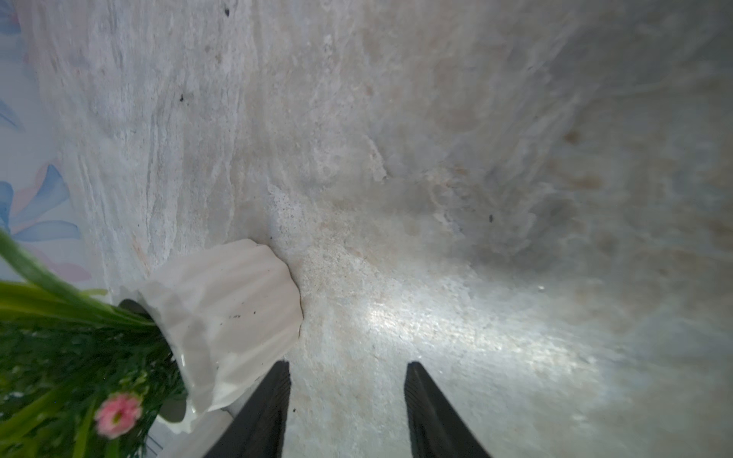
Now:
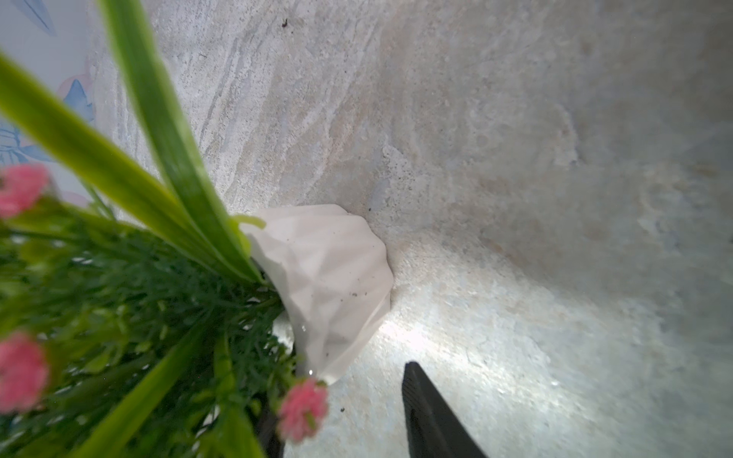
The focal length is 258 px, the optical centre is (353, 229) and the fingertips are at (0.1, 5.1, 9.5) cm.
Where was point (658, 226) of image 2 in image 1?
[446, 217]
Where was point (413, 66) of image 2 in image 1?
[270, 120]
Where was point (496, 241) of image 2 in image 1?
[355, 248]
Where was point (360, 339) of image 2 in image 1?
[255, 351]
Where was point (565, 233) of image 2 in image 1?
[395, 233]
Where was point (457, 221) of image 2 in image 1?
[327, 236]
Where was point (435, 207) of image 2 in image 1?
[311, 228]
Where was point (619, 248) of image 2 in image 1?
[428, 238]
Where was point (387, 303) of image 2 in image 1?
[297, 314]
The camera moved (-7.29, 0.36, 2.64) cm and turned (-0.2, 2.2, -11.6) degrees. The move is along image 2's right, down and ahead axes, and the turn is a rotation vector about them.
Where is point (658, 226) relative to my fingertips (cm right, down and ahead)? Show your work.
Same point in image 1: (446, 217)
Lens distortion: small
With the camera's turn undone = (446, 217) rotated by (0.2, -2.2, 11.6) degrees = (436, 234)
Disparity in x = 436 - 658 = -222 px
Pixels from centre = 436 - 353 = 83 px
Depth = (focal length * move right - pixels from centre * move ahead) / disparity = (258 * (-7.29) - 83 * 2.64) / (-222) = (-1880.82 - 219.12) / (-222) = -2099.94 / (-222) = 9.5 cm
Right of the camera = (x - centre x) * depth / focal length = (658 - 353) * 9.5 / 258 = 11.2 cm
Down from the camera = (y - centre y) * depth / focal length = (226 - 229) * 9.5 / 258 = -0.1 cm
Offset = (right, down, depth) - fingertips = (11.2, -0.1, 9.5) - (0.1, 5.1, 9.5) = (11.1, -5.2, 0.0) cm
Between the fingers? no
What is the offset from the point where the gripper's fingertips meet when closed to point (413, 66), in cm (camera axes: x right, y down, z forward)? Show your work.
Same point in image 1: (270, 120)
Lens distortion: small
With the camera's turn undone = (270, 120) rotated by (0.2, -2.2, 11.6) degrees = (283, 102)
Disparity in x = 283 - 413 = -130 px
Pixels from centre = 283 - 353 = -70 px
Depth = (focal length * move right - pixels from centre * move ahead) / disparity = (258 * (-7.29) - (-70) * 2.64) / (-130) = (-1880.82 - (-184.8)) / (-130) = -1696.02 / (-130) = 13.0 cm
Right of the camera ≈ 3.1 cm
Down from the camera ≈ -7.6 cm
Offset = (right, down, depth) - fingertips = (3.1, -7.6, 13.0) - (0.1, 5.1, 9.5) = (3.0, -12.7, 3.5) cm
Between the fingers? no
